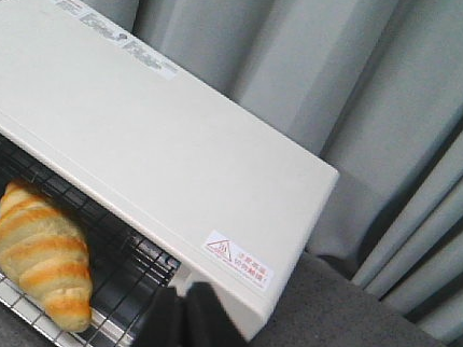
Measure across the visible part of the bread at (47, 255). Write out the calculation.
Actual size ~ 6.8 cm
Endpoints: (19, 285), (76, 225)
Apparent size = sqrt((76 - 19)**2 + (285 - 225)**2) = 83 px
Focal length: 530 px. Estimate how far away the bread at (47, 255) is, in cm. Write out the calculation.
Depth = focal length * actual size / apparent size = 530 * 6.8 / 83 = 43.4 cm
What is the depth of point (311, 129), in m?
0.632
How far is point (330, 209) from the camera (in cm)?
71.0
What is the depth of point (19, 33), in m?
0.479
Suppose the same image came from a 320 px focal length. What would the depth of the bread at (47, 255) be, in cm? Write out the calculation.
Depth = focal length * actual size / apparent size = 320 * 6.8 / 83 = 26.2 cm
